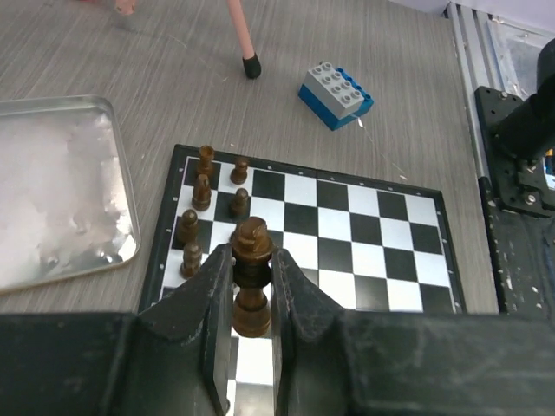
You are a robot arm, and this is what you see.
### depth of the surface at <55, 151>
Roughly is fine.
34 centimetres

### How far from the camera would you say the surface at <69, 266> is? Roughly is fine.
29 centimetres

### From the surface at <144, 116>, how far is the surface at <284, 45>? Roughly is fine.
22 centimetres

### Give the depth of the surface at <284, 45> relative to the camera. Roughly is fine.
49 centimetres

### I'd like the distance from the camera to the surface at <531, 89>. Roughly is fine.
58 centimetres

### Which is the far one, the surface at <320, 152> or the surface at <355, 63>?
the surface at <355, 63>

